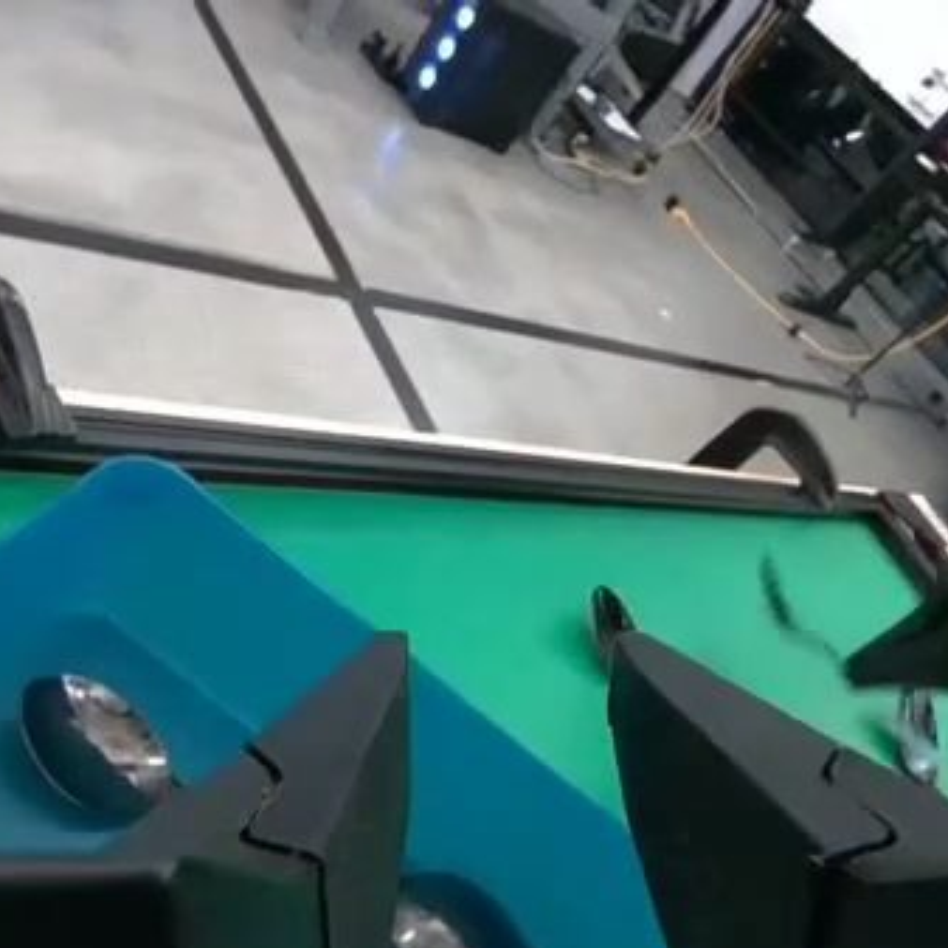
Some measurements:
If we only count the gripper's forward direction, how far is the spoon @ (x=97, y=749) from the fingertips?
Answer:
12.6 centimetres
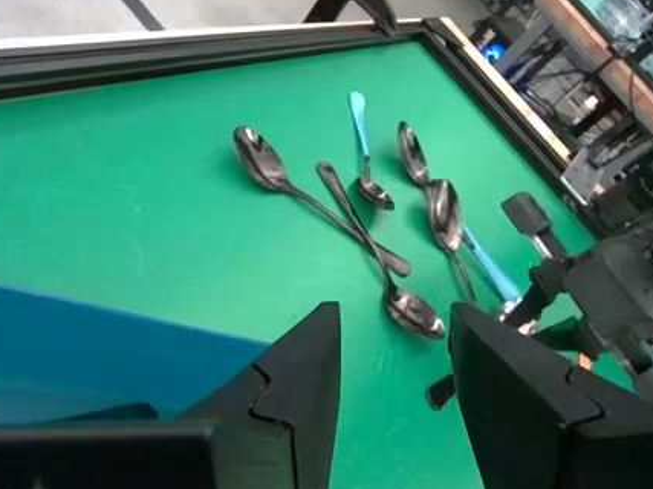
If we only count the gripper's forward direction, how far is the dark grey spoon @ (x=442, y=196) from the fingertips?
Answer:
34.2 centimetres
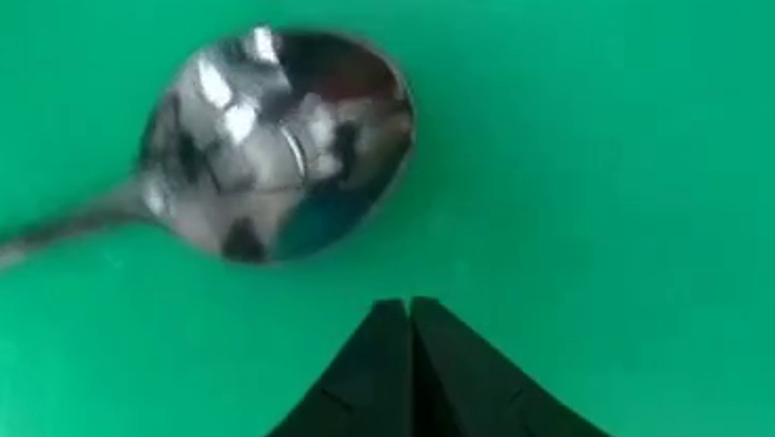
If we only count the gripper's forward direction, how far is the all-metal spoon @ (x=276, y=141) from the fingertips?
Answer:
2.2 centimetres
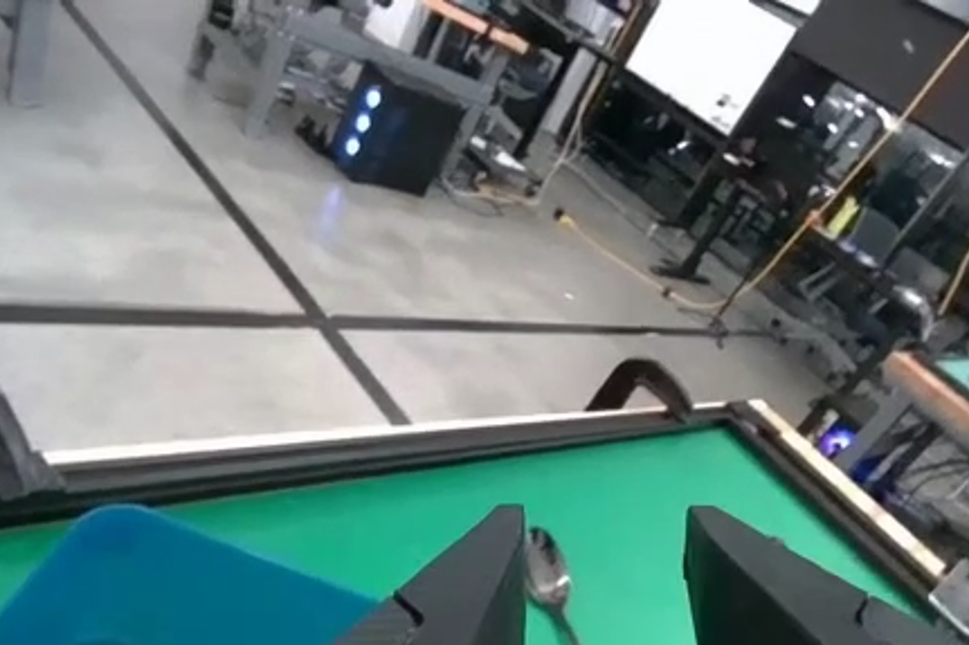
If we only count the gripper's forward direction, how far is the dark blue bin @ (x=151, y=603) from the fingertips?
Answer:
15.1 centimetres
